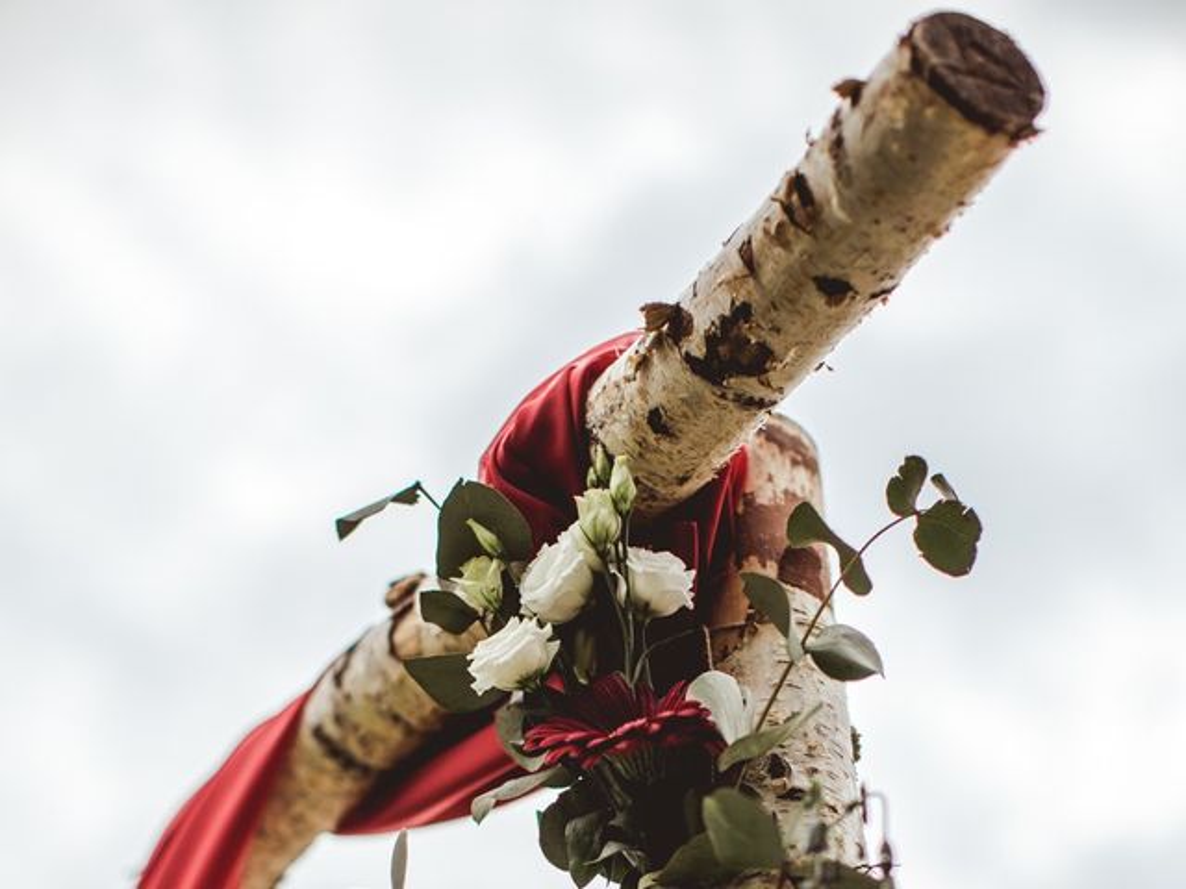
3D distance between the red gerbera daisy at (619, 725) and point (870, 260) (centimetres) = 31.9
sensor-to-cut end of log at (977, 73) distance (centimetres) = 96.5
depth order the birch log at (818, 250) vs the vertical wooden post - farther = vertical wooden post
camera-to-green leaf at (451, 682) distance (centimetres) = 122.5
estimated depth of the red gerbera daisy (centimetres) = 115.2
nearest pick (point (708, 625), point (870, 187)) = point (870, 187)
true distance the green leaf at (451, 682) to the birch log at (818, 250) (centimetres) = 37.5
